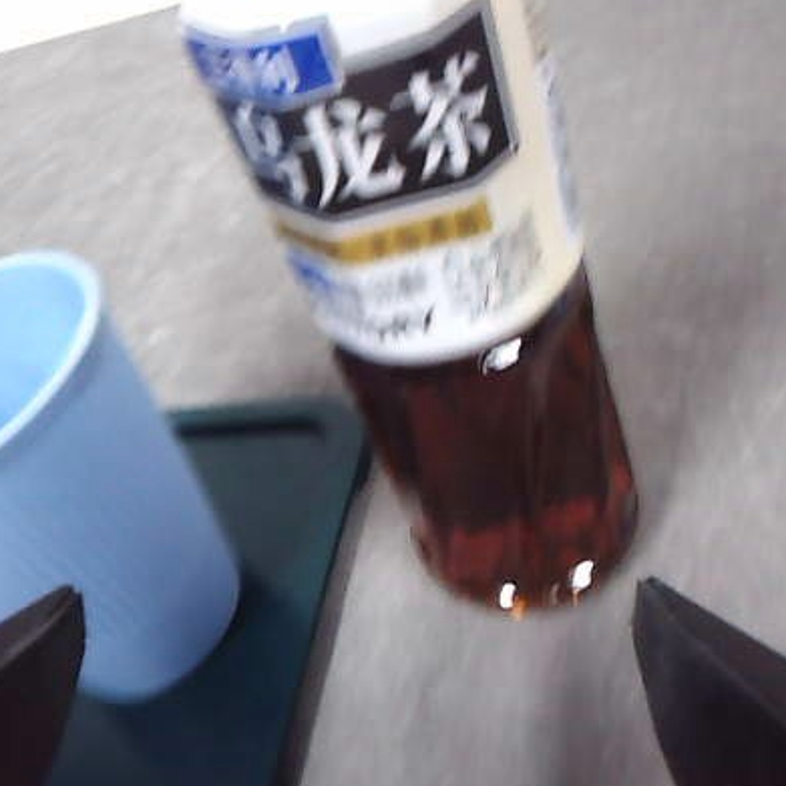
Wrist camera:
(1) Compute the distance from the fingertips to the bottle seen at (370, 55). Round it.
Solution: The bottle seen at (370, 55) sits 3 inches from the gripper's fingertips.
